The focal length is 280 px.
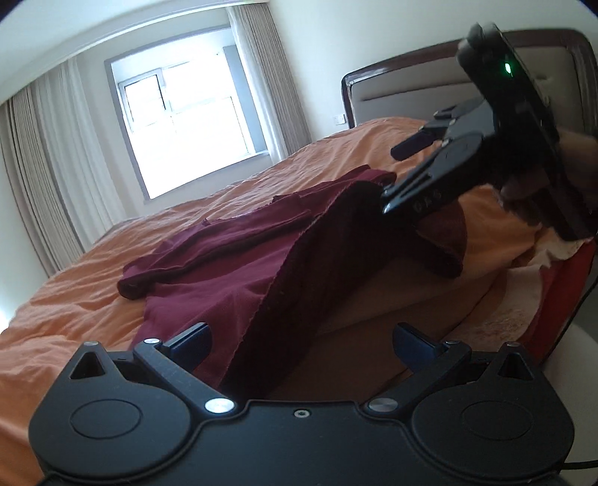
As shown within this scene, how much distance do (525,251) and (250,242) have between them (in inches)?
16.66

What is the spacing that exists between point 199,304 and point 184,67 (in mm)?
3850

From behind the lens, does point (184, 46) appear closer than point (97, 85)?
No

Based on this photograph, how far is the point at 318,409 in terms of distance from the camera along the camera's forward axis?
0.197 ft

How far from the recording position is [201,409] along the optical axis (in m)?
0.058

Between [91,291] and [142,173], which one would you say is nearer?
[91,291]

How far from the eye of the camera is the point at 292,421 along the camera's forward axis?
0.185 ft

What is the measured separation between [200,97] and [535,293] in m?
3.849

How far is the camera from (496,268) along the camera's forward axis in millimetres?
279

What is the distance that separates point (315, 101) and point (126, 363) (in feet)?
9.837

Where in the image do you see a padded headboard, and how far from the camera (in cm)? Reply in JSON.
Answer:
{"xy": [411, 86], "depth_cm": 134.5}

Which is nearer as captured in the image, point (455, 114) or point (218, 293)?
point (455, 114)

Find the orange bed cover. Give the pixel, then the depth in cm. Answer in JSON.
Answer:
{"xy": [75, 307], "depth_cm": 40.0}

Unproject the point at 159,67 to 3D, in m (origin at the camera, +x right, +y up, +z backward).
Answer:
(-1.821, 2.426, -2.581)

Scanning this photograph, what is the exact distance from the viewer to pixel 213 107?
10.310 feet

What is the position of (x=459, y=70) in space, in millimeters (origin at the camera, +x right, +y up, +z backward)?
(798, 961, -1025)

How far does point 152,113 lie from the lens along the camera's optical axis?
281.7 cm

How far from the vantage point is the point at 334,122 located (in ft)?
8.090

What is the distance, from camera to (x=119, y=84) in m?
2.421
